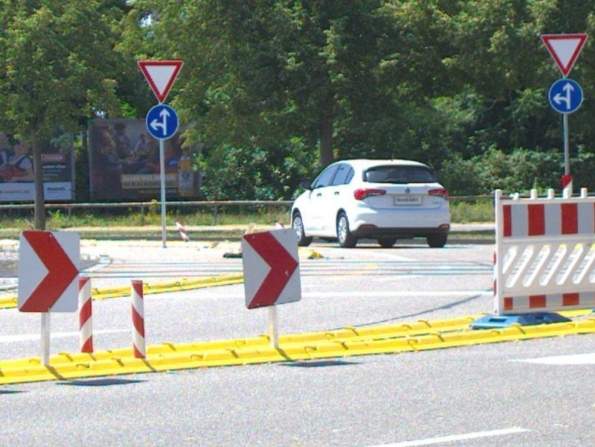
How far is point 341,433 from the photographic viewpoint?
1299cm

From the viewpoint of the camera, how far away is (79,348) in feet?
59.5

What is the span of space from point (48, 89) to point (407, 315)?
4808 centimetres

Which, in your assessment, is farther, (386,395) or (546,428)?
(386,395)

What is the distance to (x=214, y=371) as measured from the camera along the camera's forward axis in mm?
16521

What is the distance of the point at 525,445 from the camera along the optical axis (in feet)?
41.3

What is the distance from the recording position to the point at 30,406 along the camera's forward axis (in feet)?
48.8

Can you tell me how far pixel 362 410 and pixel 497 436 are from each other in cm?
144

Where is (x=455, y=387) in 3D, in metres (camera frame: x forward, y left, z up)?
(15.57, -0.96, -0.99)

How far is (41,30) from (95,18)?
1475 millimetres

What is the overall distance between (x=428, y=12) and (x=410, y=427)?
4479cm

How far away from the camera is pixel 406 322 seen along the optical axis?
20.9 meters

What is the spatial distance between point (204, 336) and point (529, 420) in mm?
5976

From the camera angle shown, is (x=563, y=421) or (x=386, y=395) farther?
(x=386, y=395)

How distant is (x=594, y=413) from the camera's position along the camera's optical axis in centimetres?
1403

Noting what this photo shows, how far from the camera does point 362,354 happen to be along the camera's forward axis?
17.5 m

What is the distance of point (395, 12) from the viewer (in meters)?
60.0

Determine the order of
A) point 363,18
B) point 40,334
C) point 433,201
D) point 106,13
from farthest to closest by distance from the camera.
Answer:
point 106,13
point 363,18
point 433,201
point 40,334

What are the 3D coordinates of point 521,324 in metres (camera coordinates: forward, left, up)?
(20.16, -1.76, -0.79)

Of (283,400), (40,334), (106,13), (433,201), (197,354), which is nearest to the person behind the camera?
(283,400)

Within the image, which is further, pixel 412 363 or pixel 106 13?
pixel 106 13

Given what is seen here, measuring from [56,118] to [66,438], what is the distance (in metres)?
56.3

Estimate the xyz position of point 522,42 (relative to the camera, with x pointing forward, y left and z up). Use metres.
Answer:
(55.36, -4.85, 3.88)
